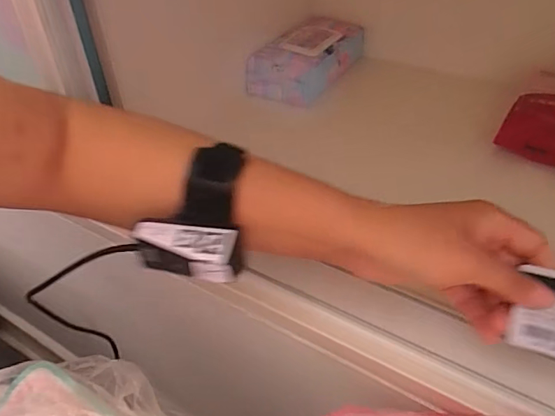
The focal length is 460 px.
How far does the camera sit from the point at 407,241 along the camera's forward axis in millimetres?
286

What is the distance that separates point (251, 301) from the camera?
389 mm

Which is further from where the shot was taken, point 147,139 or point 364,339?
point 364,339

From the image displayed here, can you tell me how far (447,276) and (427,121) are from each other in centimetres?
43.2

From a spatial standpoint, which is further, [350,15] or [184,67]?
[184,67]

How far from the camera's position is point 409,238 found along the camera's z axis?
28.7 cm

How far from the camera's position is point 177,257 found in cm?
28.7

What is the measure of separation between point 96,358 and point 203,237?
162mm

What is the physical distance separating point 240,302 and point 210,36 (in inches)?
25.35

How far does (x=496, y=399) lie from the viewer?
1.033ft

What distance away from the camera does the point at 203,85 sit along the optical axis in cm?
97.8

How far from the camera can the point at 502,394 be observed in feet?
1.04

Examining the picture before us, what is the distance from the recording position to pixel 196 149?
0.32m

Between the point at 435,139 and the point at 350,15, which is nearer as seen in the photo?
the point at 435,139

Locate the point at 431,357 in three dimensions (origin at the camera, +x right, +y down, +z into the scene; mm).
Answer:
(114, 110, 340)

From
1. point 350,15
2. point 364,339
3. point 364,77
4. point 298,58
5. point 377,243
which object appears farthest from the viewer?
point 350,15

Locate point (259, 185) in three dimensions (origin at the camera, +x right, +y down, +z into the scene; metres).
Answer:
(-0.012, -0.015, 0.302)

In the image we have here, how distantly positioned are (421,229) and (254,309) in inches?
6.55

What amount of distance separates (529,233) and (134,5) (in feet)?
2.49

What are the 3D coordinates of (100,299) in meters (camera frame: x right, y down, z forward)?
(-0.216, 0.111, 0.563)

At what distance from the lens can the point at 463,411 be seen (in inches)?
12.40

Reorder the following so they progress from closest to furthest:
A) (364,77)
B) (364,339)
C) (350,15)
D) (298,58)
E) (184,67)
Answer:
(364,339) < (298,58) < (364,77) < (350,15) < (184,67)

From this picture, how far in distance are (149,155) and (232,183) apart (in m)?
0.06
